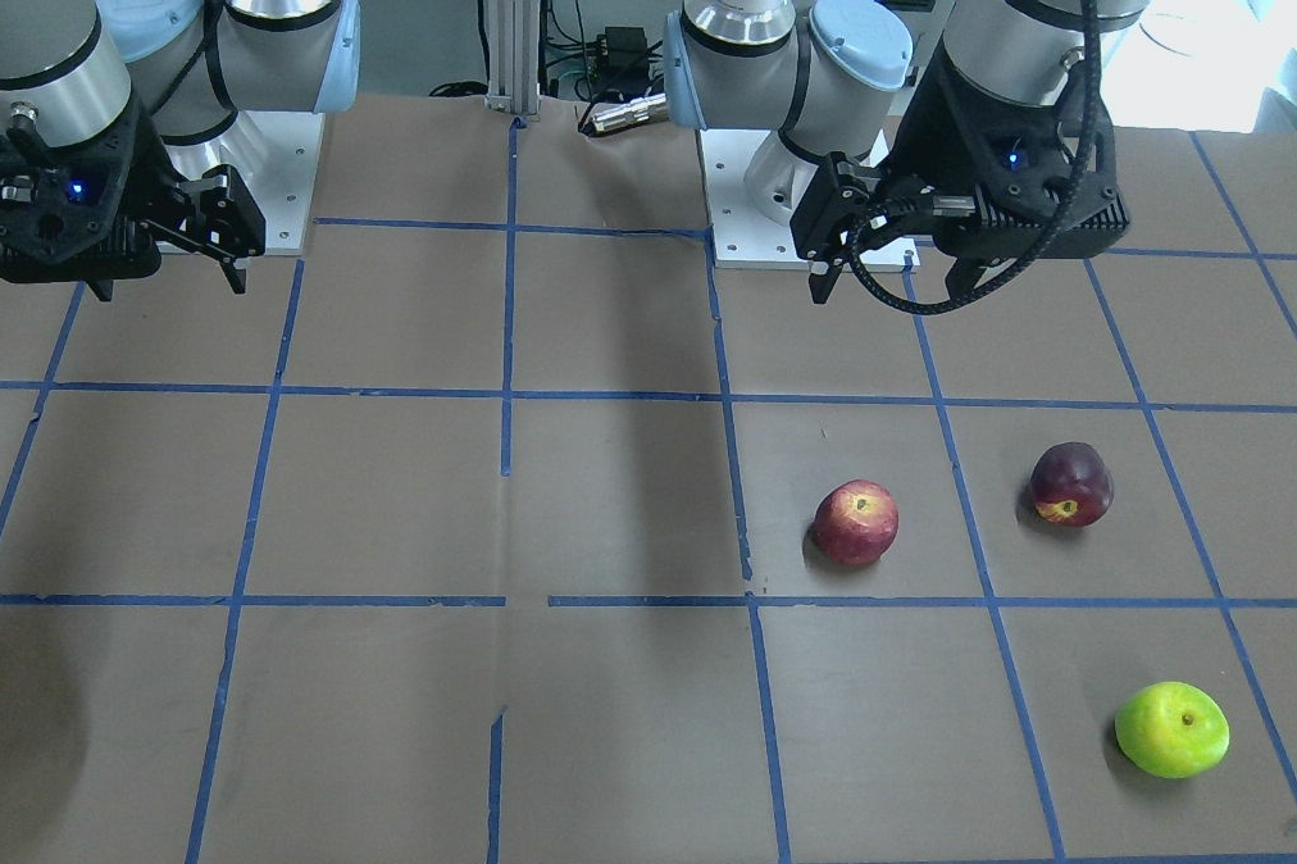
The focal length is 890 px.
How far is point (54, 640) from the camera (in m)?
0.81
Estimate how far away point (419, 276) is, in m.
1.04
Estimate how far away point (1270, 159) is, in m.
1.23
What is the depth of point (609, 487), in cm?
91.8
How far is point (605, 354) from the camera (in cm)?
100.1
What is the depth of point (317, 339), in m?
0.99
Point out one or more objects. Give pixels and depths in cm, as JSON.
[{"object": "aluminium frame post", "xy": [513, 26], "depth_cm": 108.8}]
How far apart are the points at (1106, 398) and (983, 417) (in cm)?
14.6
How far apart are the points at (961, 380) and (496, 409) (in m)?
0.52
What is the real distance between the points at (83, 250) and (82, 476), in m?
0.52
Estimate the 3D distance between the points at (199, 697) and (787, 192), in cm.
85.0
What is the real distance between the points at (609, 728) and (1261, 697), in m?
0.62
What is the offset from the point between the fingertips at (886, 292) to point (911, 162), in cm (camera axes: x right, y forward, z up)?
-2.5, -11.0, 4.7
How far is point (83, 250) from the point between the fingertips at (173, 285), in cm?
18.0
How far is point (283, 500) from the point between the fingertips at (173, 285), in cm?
31.0
